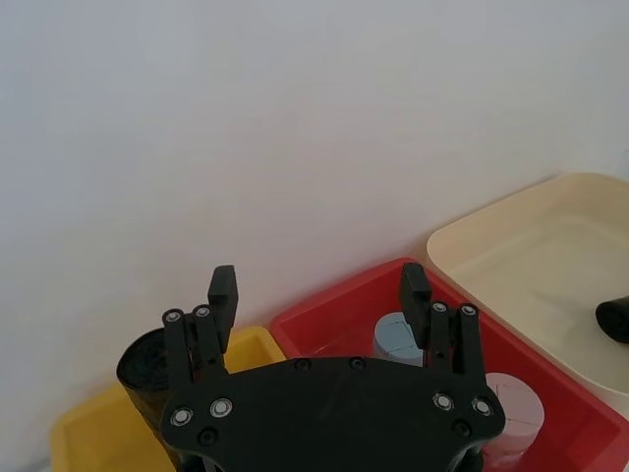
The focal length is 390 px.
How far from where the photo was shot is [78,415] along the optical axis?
304mm

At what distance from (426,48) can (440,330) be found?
0.291m

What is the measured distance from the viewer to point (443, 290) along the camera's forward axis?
15.76 inches

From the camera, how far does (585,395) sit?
11.84 inches

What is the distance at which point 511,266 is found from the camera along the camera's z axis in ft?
1.764

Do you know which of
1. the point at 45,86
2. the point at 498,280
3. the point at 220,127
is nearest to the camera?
the point at 45,86

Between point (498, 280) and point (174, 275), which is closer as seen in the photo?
point (174, 275)

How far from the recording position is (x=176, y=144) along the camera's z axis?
267 mm

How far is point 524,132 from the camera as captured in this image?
487mm

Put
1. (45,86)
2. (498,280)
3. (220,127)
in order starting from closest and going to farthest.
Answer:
(45,86) → (220,127) → (498,280)

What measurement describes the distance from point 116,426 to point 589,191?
0.674 metres

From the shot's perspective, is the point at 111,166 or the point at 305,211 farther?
the point at 305,211

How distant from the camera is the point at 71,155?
236mm

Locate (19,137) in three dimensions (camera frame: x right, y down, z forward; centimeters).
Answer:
(-16.7, -5.7, 21.7)

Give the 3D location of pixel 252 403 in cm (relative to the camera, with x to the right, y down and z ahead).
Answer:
(-1.7, 4.5, 10.5)

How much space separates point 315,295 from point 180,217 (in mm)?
174

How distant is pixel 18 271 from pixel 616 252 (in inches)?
27.04

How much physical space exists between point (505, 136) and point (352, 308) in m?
0.283

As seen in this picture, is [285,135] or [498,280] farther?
[498,280]

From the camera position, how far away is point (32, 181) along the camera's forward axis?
0.230 m

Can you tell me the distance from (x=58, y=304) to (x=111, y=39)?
0.602 ft

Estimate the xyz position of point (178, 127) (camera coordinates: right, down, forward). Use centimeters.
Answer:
(-9.2, -7.5, 26.3)

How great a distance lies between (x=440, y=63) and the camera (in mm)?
361
